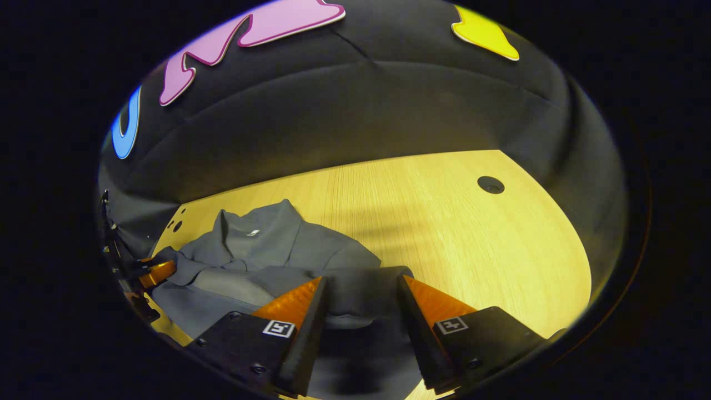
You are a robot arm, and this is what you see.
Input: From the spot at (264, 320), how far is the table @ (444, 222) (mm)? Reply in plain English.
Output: It's about 237mm.
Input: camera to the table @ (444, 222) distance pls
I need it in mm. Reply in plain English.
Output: It's about 225mm away.
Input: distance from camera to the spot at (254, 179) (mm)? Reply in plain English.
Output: Estimated at 382mm.
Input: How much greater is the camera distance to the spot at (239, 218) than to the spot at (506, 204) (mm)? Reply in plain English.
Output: Roughly 80mm farther from the camera.
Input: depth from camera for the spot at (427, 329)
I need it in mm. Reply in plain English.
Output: Roughly 65mm from the viewpoint.
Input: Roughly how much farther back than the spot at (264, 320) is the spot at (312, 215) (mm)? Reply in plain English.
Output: Estimated 224mm.
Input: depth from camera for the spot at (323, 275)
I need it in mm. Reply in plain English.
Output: It's about 174mm away.
